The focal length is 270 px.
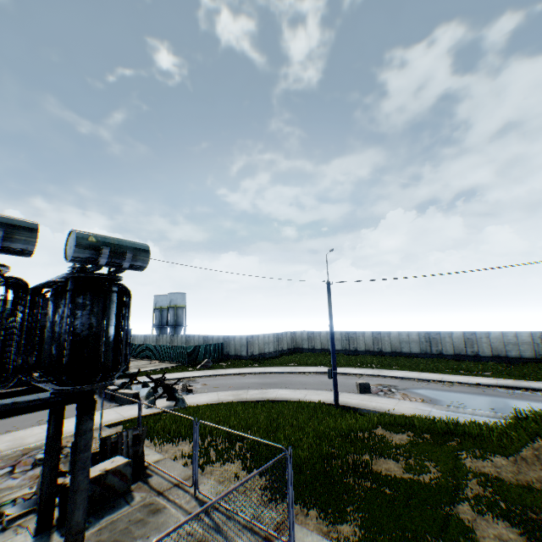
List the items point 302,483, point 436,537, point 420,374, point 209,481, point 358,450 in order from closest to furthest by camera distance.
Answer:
point 436,537 → point 302,483 → point 209,481 → point 358,450 → point 420,374

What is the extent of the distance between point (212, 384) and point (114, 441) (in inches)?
586

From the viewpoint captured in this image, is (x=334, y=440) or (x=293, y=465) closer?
(x=293, y=465)

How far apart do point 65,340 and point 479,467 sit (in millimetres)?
12632

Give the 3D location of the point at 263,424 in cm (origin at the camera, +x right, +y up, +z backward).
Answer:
(-36, -761, -1341)

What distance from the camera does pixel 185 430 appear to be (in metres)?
13.2

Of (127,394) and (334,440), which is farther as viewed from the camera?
(127,394)

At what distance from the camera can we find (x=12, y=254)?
18.2ft

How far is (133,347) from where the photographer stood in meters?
45.4

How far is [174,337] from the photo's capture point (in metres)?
49.3

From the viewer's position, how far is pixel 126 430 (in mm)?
10516

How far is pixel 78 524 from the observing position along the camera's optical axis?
613 centimetres

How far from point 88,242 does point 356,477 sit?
422 inches

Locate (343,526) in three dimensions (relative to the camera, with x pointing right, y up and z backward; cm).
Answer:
(190, -668, -709)

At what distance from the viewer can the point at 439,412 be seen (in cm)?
1506

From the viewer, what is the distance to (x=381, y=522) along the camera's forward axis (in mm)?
6980

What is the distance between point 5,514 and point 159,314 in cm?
6070

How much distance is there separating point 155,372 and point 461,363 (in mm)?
33272

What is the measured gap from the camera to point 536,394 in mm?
18672

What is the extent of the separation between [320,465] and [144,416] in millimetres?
11325

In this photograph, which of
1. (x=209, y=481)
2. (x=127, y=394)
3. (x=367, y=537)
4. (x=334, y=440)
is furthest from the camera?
(x=127, y=394)

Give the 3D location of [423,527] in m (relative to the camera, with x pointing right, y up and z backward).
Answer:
(3.72, -6.24, -6.60)

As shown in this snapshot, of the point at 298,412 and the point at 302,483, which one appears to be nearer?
the point at 302,483
